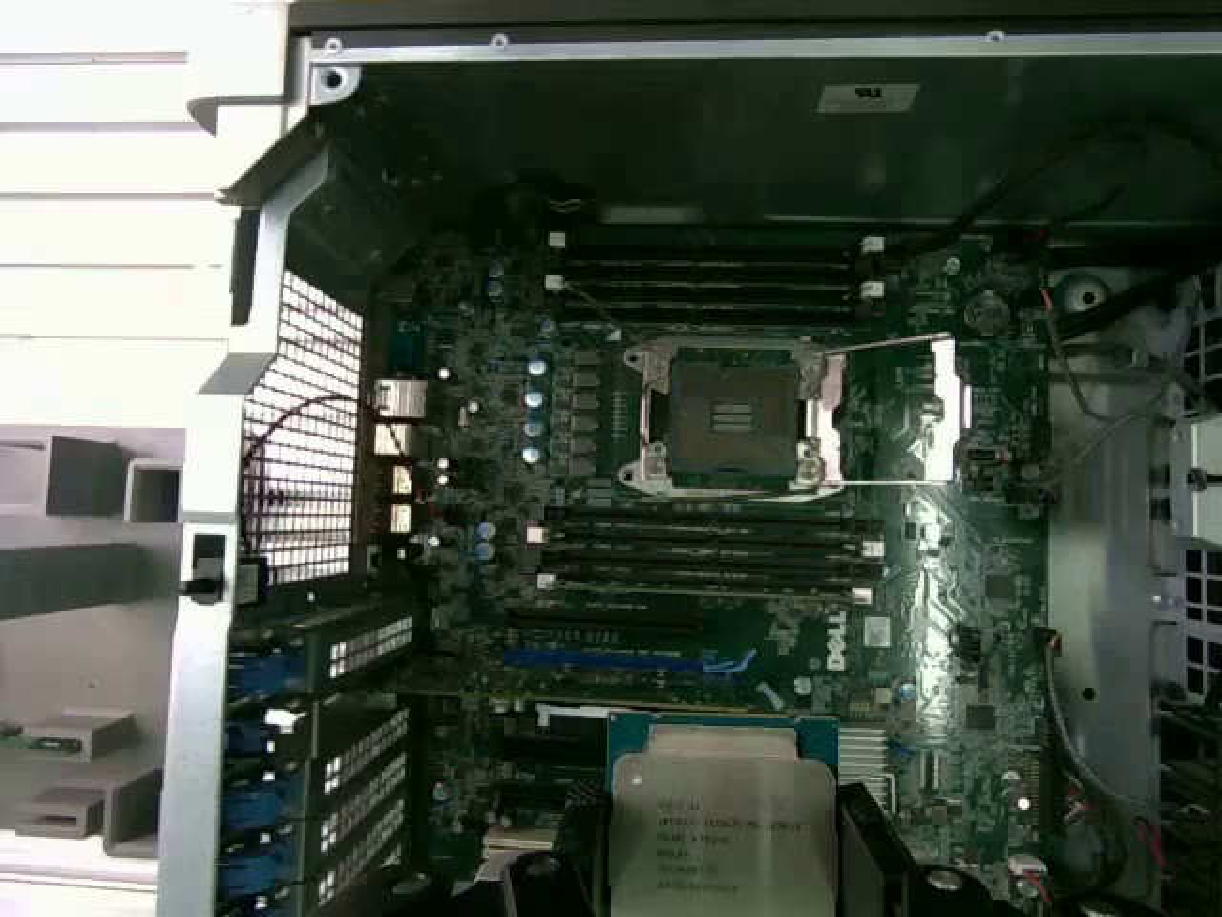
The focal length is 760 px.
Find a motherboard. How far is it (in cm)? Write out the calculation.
Pixel: (936, 631)
Opposite edges: (396, 560), (1045, 560)
Apparent size = 1045 - 396 = 649 px
Actual size ≈ 31.1 cm
Depth = focal length · actual size / apparent size = 760 · 31.1 / 649 = 36.4 cm
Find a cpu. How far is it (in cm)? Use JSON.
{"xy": [724, 824], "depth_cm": 13.2}
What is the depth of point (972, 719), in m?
0.35
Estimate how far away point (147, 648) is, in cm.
37.7
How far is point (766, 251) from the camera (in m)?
0.37
